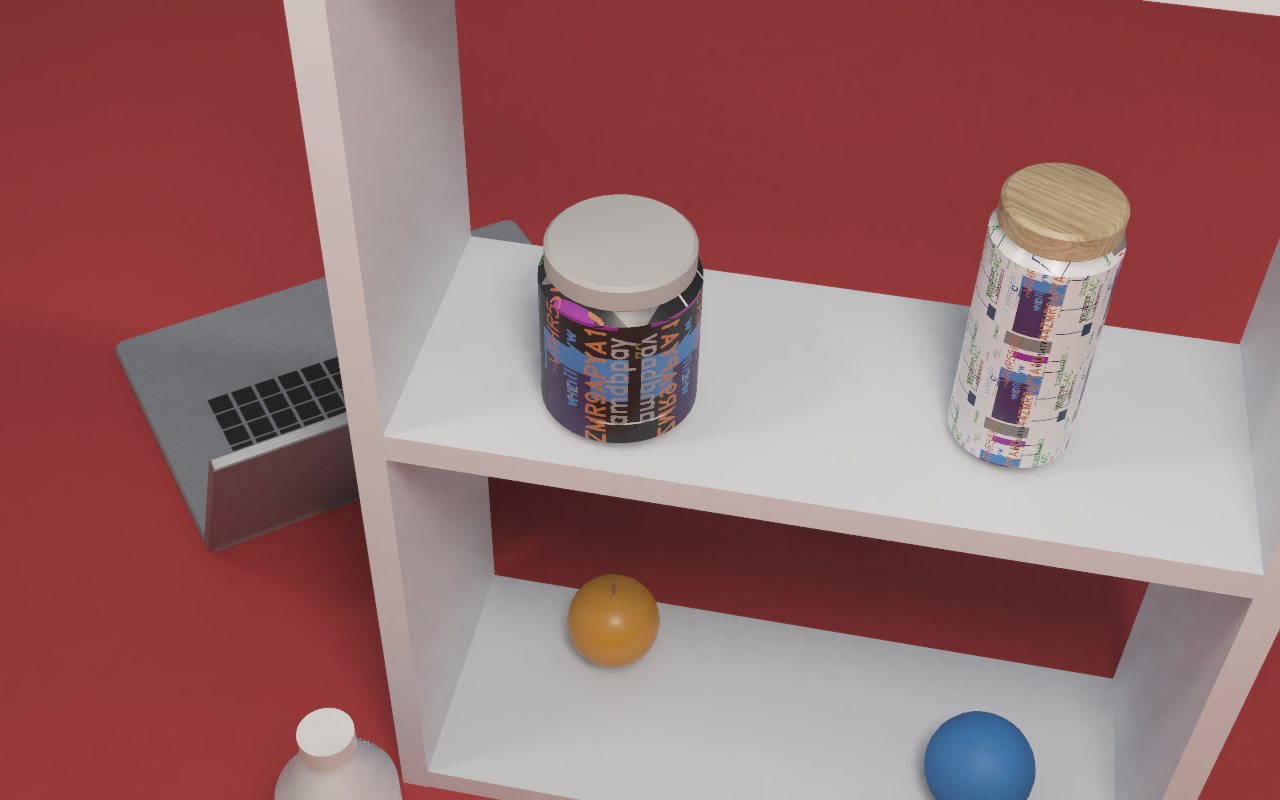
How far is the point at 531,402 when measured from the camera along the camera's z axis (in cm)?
81.8

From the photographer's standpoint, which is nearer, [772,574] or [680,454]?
[680,454]

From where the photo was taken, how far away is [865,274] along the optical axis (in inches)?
54.80

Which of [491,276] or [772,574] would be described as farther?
[772,574]

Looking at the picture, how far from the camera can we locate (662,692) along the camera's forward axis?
3.463 feet

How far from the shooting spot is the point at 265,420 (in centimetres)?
123.3

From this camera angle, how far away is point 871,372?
2.751ft

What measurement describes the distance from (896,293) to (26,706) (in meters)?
0.757

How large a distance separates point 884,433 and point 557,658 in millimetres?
356

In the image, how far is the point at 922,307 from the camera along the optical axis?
87.6 centimetres

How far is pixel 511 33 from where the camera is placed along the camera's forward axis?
65.30 inches

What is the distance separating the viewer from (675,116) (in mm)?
1557

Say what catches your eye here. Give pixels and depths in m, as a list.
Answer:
- jar (1037, 313): 0.715 m

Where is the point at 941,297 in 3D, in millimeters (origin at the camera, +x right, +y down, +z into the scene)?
(257, -87, 1372)

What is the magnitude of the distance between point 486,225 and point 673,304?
2.336 ft

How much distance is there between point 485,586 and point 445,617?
107mm

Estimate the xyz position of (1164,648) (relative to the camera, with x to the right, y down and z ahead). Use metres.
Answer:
(0.303, 0.144, 0.930)

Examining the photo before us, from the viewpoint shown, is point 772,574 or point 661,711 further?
point 772,574
